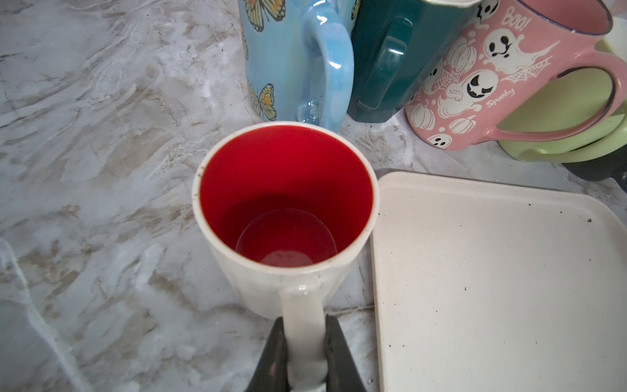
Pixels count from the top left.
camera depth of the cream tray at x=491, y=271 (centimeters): 19.4
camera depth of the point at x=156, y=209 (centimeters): 17.3
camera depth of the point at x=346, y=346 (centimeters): 7.1
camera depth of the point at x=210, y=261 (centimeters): 16.5
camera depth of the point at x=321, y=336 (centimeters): 7.9
